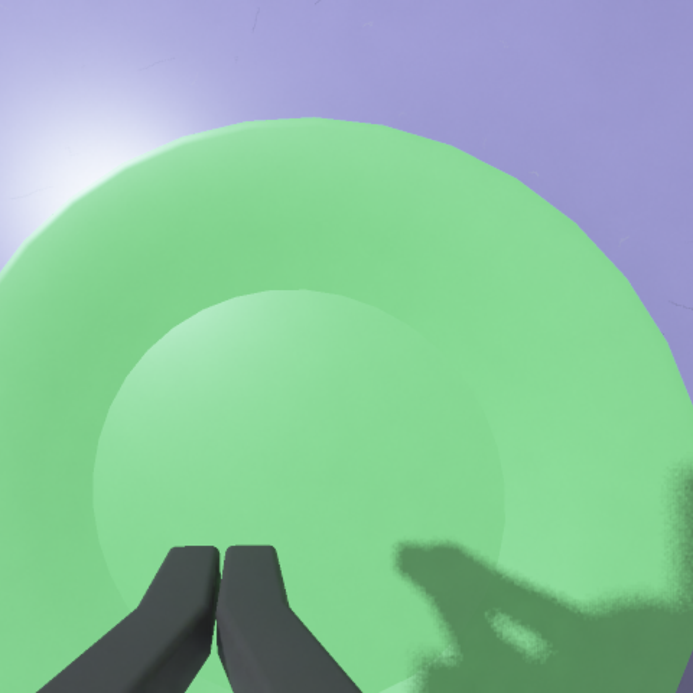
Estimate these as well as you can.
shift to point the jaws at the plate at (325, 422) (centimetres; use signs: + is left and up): [-2.8, 0.3]
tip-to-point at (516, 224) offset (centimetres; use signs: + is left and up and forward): [-8.4, 6.9, 8.0]
